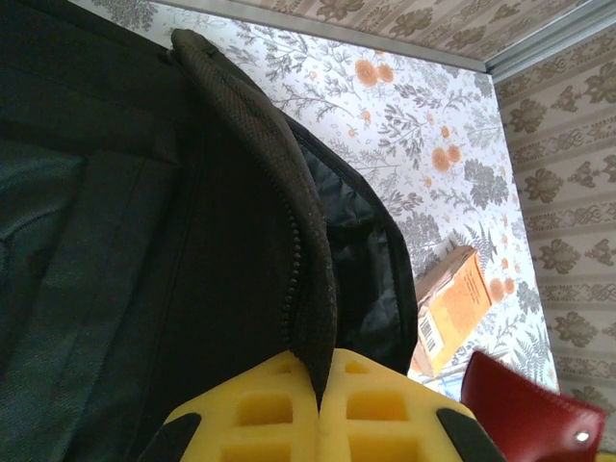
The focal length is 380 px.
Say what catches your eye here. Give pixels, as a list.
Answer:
- backpack [116,242]

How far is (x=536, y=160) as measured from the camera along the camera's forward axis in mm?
730

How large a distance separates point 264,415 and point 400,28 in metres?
0.637

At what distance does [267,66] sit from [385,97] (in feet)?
0.631

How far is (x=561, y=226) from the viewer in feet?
2.318

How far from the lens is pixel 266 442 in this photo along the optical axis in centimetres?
6.0

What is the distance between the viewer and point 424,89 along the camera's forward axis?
60.2 centimetres

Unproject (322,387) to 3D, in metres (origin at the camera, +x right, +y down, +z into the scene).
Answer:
(0.002, 0.029, 0.071)

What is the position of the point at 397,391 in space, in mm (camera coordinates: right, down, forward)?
(16, 30, 71)

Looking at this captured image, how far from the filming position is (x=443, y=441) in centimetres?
5.6

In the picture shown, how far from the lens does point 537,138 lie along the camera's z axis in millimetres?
724

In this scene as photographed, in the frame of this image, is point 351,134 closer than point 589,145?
Yes

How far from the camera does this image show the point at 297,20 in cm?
49.6

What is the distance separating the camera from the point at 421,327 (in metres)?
0.479

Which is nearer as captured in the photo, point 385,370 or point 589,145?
point 385,370

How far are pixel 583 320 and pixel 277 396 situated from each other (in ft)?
2.688

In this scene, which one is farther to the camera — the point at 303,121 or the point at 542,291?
the point at 542,291

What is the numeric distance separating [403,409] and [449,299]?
48.6 cm
